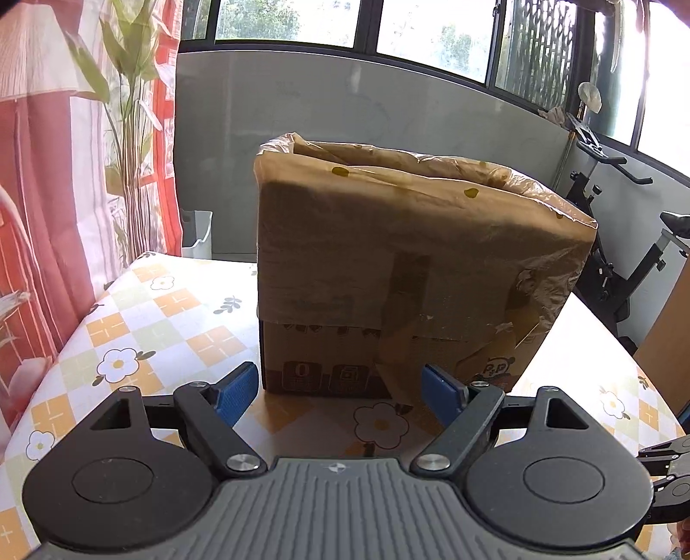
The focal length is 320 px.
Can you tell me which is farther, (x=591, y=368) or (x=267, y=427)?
(x=591, y=368)

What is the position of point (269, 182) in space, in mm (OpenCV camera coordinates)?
(-44, -71, 198)

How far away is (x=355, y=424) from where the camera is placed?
0.298m

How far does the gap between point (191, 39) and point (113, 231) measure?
1.217 meters

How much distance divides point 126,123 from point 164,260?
26.5cm

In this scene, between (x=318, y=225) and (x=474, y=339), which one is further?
(x=474, y=339)

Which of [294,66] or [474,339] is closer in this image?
[474,339]

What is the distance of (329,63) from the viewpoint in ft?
3.724

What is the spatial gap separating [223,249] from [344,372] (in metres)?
1.394

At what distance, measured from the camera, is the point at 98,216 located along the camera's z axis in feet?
1.330

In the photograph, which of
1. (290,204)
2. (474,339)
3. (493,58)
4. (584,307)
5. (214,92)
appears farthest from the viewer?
(493,58)

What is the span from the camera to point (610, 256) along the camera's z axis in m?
1.312

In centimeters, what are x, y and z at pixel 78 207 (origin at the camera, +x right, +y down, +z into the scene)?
(-37.7, -12.4, 34.6)

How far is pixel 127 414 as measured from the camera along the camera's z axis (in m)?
0.078

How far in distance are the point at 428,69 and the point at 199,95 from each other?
1095 millimetres

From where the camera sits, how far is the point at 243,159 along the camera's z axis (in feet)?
4.289

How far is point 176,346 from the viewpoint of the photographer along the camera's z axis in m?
0.346

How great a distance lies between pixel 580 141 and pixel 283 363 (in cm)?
163.6

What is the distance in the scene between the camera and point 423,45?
124.9 centimetres

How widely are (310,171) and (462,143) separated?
5.171 feet

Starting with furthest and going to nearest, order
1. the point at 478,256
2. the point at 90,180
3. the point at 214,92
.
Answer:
the point at 214,92
the point at 90,180
the point at 478,256

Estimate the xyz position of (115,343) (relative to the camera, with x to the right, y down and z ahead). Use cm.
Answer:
(-27.5, 6.4, 32.7)

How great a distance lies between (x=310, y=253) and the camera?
0.744 ft
